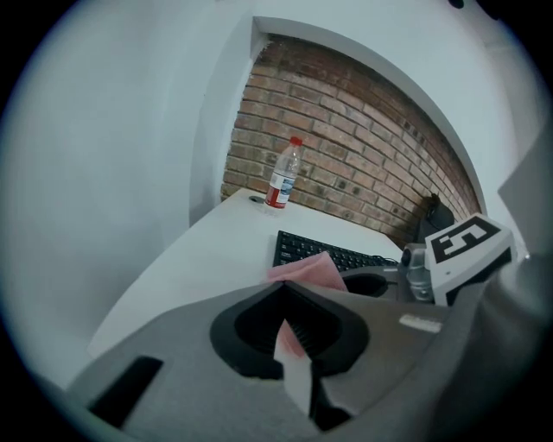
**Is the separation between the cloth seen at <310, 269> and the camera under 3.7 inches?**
no

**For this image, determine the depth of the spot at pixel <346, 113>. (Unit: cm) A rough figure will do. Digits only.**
41

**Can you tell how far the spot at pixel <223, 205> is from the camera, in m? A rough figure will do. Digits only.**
0.35

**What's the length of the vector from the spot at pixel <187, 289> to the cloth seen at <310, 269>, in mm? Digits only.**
154

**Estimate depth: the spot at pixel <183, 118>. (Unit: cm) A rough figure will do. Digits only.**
24

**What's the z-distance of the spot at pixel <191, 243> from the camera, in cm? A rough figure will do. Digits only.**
20

